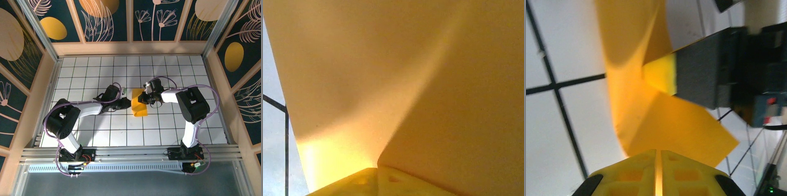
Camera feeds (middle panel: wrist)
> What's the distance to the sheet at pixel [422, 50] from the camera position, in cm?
7 cm
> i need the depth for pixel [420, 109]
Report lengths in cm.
8 cm
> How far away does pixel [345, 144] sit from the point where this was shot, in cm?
10 cm
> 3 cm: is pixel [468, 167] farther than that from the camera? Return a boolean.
True
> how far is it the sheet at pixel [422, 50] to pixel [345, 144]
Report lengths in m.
0.05 m
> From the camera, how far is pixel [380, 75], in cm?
8 cm
